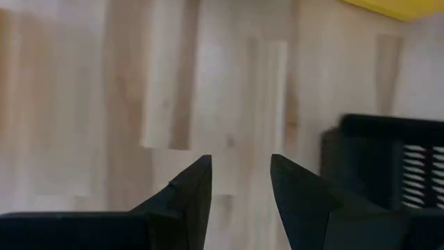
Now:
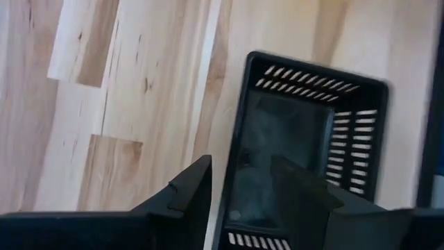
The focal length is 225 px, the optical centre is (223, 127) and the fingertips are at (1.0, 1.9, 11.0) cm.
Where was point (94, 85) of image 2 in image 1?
[185, 149]
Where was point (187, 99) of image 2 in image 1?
[267, 149]
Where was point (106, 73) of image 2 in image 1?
[193, 136]
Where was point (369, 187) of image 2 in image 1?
out of view
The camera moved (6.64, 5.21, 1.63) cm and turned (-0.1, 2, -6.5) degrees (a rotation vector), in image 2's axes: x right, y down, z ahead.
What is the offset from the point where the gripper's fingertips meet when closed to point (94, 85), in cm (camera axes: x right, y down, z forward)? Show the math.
In image 1: (185, 149)
Lens distortion: small
Corrected for the turn = (185, 149) rotated by (0.1, -2, 6.5) degrees = (175, 144)
Shift in x = 175 - 94 = 81 px
Pixels from centre = 175 - 223 = -48 px
Depth = (focal length * move right - pixels from centre * move ahead) / shift = (225 * 6.64 - (-48) * 1.63) / 81 = (1494 - (-78.24)) / 81 = 1572.24 / 81 = 19.4 cm
Right of the camera = (x - centre x) * depth / focal length = (94 - 223) * 19.4 / 225 = -11.1 cm
Down from the camera = (y - centre y) * depth / focal length = (85 - 127) * 19.4 / 225 = -3.6 cm
Offset = (right, down, depth) - fingertips = (-11.1, -3.6, 19.4) - (1.0, 1.9, 11.0) = (-12.1, -5.5, 8.4) cm
Is that point where the fingertips would close? no
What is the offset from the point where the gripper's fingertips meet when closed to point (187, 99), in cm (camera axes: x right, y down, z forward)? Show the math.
In image 1: (267, 149)
Lens distortion: small
Corrected for the turn = (267, 149) rotated by (0.1, -2, 6.5) degrees = (256, 153)
Shift in x = 256 - 187 = 69 px
Pixels from centre = 256 - 223 = 33 px
Depth = (focal length * move right - pixels from centre * move ahead) / shift = (225 * 6.64 - 33 * 1.63) / 69 = (1494 - 53.79) / 69 = 1440.21 / 69 = 20.9 cm
Right of the camera = (x - centre x) * depth / focal length = (187 - 223) * 20.9 / 225 = -3.3 cm
Down from the camera = (y - centre y) * depth / focal length = (99 - 127) * 20.9 / 225 = -2.6 cm
Offset = (right, down, depth) - fingertips = (-3.3, -2.6, 20.9) - (1.0, 1.9, 11.0) = (-4.3, -4.5, 9.9) cm
Is that point where the fingertips would close? no
